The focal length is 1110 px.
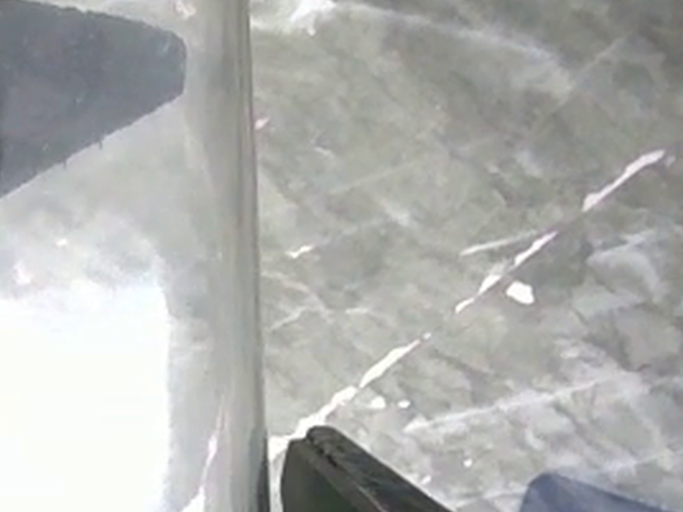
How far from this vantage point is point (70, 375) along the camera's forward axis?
12.0 centimetres

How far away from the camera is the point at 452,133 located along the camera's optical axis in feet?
1.295

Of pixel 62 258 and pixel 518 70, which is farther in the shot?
pixel 518 70

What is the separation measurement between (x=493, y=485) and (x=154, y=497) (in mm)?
289

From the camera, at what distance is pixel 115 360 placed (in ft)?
0.399

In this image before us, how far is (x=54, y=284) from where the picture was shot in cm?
12.3

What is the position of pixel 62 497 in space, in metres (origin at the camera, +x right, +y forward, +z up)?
(-0.030, 0.115, -0.026)

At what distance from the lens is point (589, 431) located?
1.287 ft

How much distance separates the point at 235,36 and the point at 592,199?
268 mm

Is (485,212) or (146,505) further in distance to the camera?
(485,212)

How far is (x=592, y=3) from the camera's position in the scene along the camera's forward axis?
39.4 centimetres

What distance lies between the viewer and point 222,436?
123 mm

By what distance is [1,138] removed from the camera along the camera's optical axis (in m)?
0.126

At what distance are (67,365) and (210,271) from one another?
0.067 feet

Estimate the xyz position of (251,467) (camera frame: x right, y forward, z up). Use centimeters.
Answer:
(-1.0, 12.4, -2.4)

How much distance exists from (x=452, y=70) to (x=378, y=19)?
3.1cm

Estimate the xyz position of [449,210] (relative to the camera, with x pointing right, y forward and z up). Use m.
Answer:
(0.035, 0.395, 0.015)

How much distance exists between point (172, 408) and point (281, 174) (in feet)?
0.913

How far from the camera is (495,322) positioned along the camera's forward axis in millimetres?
394
